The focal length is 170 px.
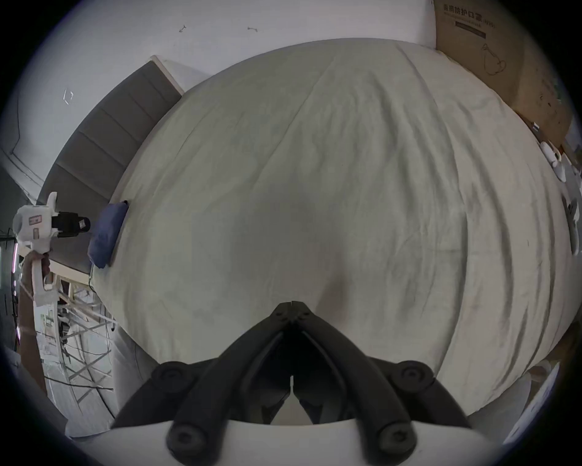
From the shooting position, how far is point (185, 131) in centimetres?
34.9

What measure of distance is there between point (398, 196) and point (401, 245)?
0.047 m

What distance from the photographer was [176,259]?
192 millimetres

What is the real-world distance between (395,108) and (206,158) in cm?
30.5

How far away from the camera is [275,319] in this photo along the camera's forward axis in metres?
0.080

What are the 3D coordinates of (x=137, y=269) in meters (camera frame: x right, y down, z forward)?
(-0.256, 0.062, 0.213)

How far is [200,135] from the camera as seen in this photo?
29.9 cm

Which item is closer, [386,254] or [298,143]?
[386,254]

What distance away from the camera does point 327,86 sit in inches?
9.44

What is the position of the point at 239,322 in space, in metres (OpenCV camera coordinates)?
(-0.047, 0.082, 0.142)

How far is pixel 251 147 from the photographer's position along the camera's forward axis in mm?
222

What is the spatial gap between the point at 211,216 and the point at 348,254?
0.525ft

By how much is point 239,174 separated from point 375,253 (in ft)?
0.591

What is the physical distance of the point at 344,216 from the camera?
14.8 cm

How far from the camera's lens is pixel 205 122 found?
32.3 cm

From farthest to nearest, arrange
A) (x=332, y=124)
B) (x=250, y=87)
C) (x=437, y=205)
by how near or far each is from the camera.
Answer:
(x=250, y=87) → (x=332, y=124) → (x=437, y=205)

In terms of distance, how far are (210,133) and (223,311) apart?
1.046ft

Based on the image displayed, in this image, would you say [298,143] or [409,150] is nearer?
[409,150]

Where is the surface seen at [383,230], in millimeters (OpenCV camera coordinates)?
(78, -2, 133)

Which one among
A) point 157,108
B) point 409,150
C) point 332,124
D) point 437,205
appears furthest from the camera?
point 157,108

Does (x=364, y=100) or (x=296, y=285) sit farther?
(x=364, y=100)

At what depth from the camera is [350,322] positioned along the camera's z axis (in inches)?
4.61

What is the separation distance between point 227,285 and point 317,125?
222mm
